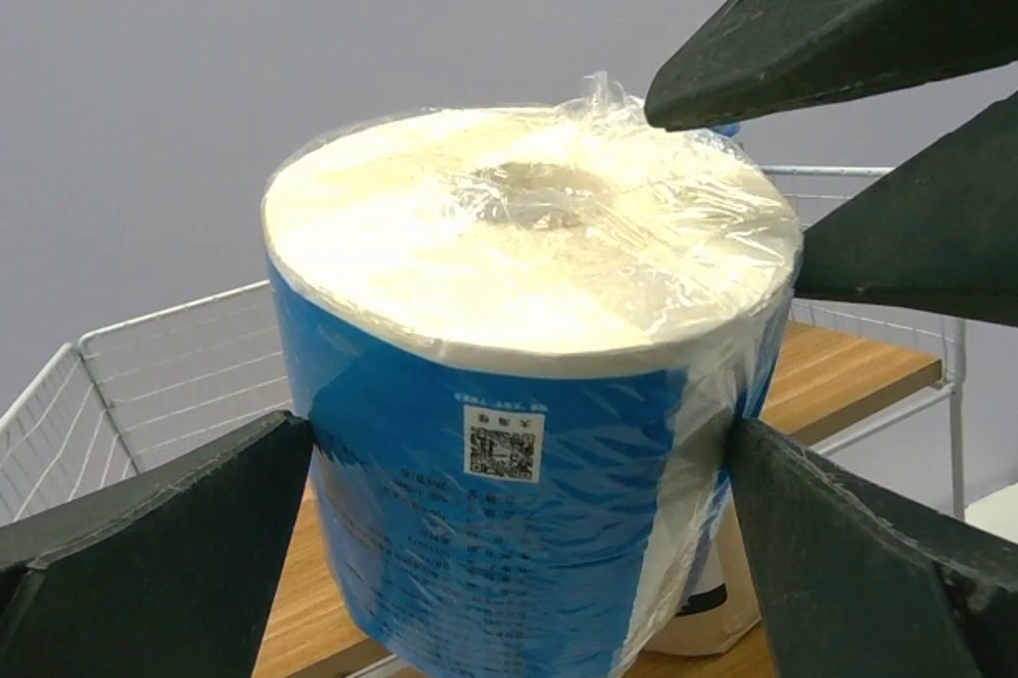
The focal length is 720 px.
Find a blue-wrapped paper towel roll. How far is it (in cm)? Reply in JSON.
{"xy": [536, 254], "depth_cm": 12.3}
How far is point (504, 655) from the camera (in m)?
0.14
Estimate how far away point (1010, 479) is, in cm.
81.1
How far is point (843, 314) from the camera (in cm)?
30.4
